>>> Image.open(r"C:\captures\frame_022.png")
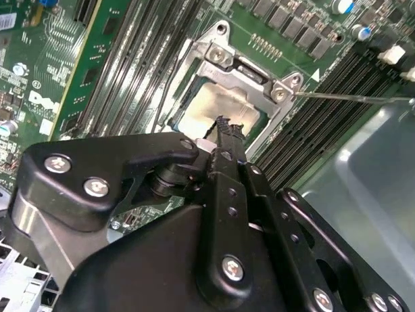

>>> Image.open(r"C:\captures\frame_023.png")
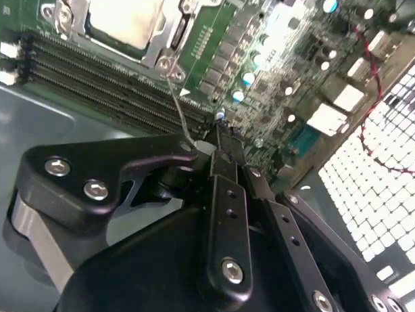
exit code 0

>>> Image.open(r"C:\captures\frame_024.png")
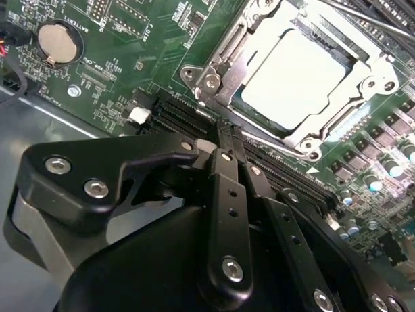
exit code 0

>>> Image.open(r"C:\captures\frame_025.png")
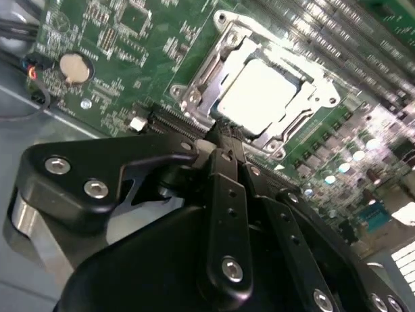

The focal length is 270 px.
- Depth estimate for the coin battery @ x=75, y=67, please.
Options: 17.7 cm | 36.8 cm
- 17.7 cm
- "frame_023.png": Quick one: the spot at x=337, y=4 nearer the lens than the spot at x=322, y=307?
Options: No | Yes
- No
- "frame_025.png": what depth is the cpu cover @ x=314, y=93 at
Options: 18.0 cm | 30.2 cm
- 18.0 cm
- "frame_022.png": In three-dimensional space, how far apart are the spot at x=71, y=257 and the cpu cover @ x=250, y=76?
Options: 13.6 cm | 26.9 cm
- 13.6 cm
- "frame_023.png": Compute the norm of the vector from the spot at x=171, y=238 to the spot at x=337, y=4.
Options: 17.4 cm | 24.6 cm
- 17.4 cm
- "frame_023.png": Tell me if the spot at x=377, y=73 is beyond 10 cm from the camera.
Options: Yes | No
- Yes
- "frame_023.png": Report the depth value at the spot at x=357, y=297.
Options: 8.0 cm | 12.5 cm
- 8.0 cm
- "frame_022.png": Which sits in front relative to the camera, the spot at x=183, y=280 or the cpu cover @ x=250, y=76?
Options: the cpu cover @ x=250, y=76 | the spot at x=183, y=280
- the spot at x=183, y=280
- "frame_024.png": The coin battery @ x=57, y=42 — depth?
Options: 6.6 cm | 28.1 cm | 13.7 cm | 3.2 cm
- 13.7 cm
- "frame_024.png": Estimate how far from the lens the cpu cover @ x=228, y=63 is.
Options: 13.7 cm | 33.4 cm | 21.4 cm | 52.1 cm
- 13.7 cm
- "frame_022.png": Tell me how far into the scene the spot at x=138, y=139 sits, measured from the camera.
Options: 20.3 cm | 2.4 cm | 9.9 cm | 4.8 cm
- 9.9 cm
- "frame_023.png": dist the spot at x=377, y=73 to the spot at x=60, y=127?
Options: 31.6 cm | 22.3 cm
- 22.3 cm
